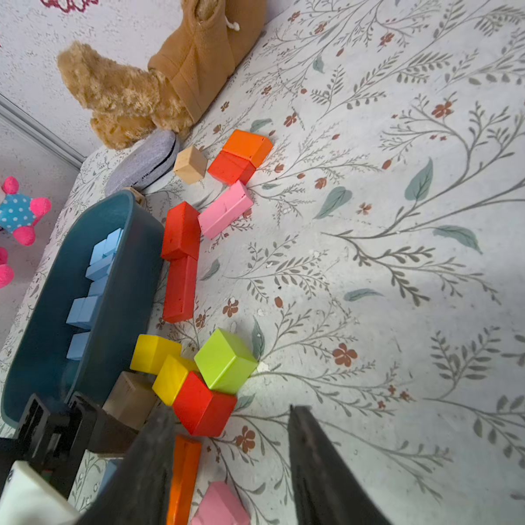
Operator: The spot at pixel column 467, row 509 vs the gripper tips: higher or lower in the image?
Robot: Lower.
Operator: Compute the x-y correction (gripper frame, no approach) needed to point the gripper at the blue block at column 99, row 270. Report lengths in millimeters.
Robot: 177 mm to the left; 99 mm down.
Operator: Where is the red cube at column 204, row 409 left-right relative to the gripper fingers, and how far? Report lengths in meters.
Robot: 0.020 m to the left.
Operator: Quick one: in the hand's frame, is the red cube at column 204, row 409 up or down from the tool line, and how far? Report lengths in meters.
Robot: 0.090 m down.
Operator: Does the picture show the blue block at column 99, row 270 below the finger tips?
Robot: No.
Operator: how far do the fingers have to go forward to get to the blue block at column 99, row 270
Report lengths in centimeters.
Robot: Approximately 27.3 cm.
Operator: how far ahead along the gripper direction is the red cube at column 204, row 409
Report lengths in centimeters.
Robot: Approximately 7.4 cm.
